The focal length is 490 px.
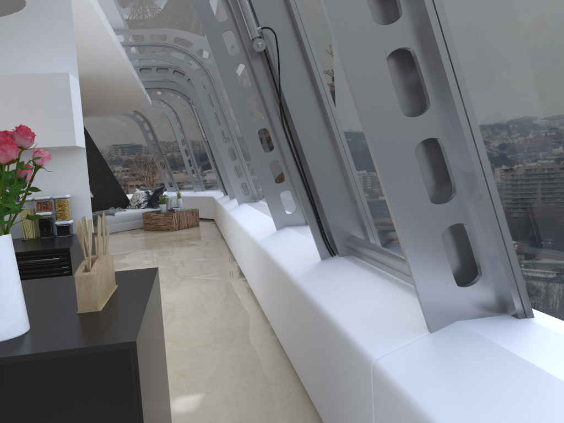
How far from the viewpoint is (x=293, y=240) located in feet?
12.4

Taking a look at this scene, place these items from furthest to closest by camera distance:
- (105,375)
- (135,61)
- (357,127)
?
(135,61) → (357,127) → (105,375)

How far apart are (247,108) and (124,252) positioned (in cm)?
484

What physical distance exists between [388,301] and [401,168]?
68 cm

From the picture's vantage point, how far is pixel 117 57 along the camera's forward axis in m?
6.66

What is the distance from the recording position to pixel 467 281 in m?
1.72

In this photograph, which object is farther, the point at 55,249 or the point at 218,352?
the point at 218,352

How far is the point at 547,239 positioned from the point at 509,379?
406mm

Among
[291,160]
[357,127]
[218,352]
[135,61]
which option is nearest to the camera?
[357,127]

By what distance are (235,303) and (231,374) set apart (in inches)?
64.5

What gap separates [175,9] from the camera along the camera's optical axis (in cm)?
572

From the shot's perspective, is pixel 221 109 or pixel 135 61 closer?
pixel 221 109

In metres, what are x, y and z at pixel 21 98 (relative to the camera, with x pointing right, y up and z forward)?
(-1.81, 0.78, 3.39)

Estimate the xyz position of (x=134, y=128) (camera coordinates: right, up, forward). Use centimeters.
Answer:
(-423, 237, 1399)

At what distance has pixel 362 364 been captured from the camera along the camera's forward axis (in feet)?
5.53

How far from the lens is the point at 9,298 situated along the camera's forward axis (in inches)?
53.2

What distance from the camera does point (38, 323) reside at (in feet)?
4.86

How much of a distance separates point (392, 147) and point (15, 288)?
1.19 metres

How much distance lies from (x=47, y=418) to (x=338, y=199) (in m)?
1.83

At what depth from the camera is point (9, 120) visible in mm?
3388

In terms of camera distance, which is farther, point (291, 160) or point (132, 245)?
point (132, 245)

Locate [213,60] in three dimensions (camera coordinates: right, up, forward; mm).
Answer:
(-921, 2039, 6612)

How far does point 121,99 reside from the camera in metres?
10.4
